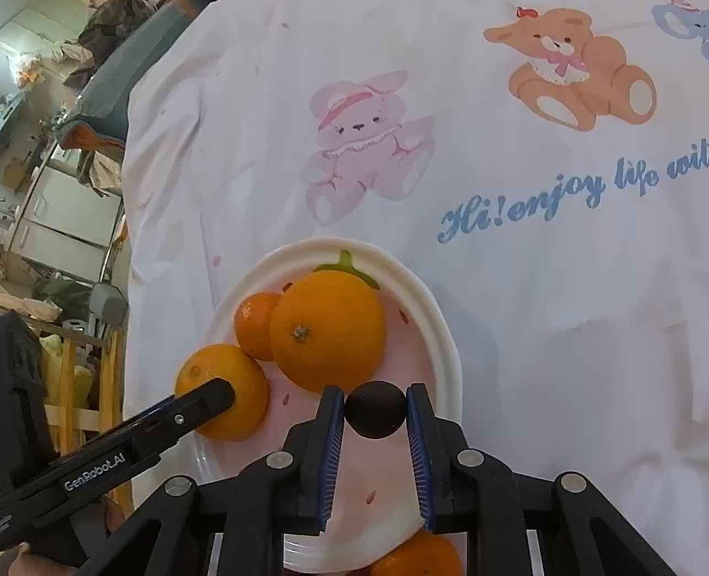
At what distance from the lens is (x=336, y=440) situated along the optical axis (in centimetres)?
9.1

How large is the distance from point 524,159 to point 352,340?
0.134 metres

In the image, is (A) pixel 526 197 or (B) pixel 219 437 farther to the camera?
(B) pixel 219 437

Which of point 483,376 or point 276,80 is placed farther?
point 276,80

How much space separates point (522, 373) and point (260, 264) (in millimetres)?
176

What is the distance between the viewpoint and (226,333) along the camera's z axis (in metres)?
0.236

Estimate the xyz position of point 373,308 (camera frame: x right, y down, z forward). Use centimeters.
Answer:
(0.9, 1.0, 16.5)

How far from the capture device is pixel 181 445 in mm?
230

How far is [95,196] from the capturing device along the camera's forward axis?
6.492ft

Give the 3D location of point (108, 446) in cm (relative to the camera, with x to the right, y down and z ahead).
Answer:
(-10.8, 6.6, 10.8)

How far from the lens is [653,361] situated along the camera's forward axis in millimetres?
102

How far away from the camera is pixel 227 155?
1.042 ft

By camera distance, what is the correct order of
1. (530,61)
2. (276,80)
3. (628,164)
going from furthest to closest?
(276,80)
(530,61)
(628,164)

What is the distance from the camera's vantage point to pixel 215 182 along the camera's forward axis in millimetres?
312

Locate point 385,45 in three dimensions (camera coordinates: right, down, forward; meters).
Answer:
(0.024, -0.223, 0.256)

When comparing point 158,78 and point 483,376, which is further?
point 158,78

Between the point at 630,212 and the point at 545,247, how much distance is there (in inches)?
2.00

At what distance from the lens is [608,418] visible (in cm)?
10.7

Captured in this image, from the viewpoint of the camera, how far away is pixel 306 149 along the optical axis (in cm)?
26.2

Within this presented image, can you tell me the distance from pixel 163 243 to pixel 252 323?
196 mm

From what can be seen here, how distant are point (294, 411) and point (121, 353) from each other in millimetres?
1404

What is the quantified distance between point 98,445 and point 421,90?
286mm

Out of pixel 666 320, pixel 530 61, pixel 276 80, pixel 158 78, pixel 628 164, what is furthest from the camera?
pixel 158 78
